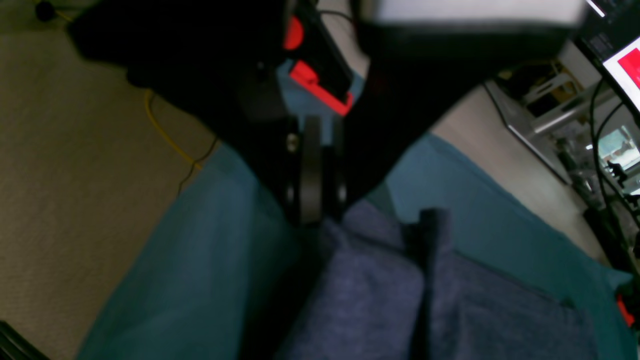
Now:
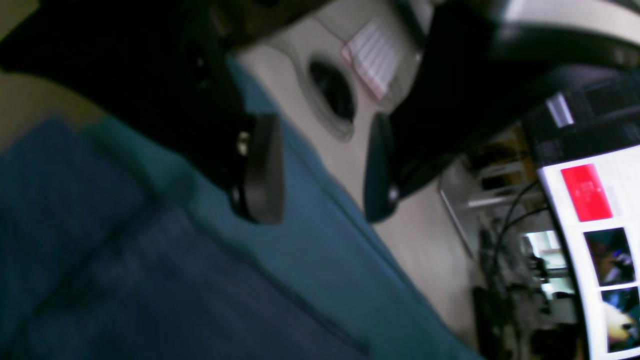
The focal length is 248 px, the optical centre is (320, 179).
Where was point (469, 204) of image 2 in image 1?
[535, 131]
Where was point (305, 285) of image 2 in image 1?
[474, 248]
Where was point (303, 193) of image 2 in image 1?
[416, 156]
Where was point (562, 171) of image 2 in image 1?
[618, 62]
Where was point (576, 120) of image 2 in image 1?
[606, 12]
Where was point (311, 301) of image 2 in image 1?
[489, 264]
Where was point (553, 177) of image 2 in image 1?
[614, 70]
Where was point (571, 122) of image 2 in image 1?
[603, 15]
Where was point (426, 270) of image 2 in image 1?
[545, 206]
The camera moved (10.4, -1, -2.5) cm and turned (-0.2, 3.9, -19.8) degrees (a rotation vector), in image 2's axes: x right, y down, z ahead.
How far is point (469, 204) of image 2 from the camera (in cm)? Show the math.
Same point in image 1: (535, 131)
Lens distortion: too large to triangulate
Depth ~ 80.1 cm
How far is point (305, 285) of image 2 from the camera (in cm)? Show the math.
Same point in image 1: (474, 248)
Lens distortion: too large to triangulate
Depth ~ 26.0 cm
